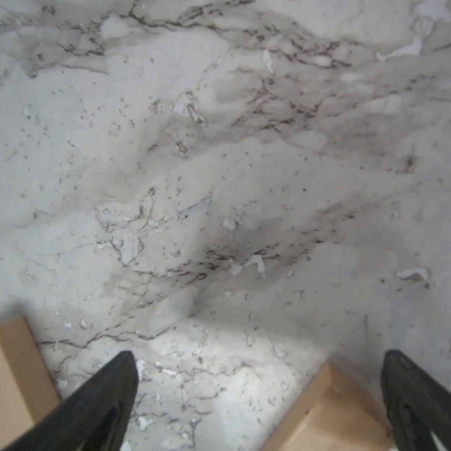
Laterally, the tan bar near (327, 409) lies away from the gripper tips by 1 inch to the right.
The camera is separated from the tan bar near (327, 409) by 4 inches.
